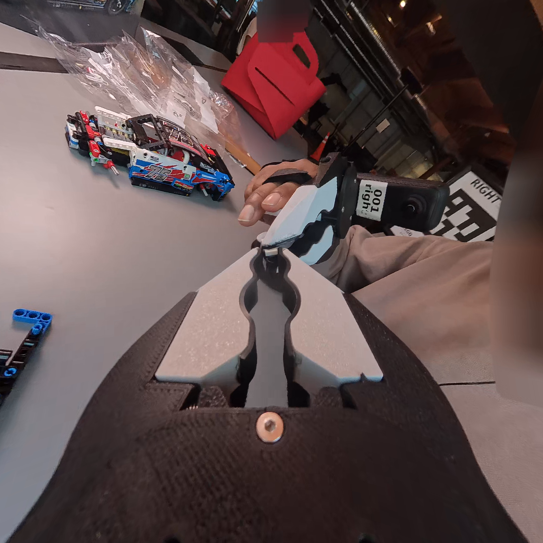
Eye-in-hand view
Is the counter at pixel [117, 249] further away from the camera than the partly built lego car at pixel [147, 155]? No.
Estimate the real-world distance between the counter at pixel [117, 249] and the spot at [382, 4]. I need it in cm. roughly 636.1 cm
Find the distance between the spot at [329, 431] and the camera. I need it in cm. Maybe 5.0 cm.
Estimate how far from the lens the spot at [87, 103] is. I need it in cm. About 38.4 cm.
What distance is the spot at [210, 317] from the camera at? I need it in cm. The depth is 8.3 cm.
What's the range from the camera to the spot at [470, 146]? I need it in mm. I'd estimate 4751 mm.
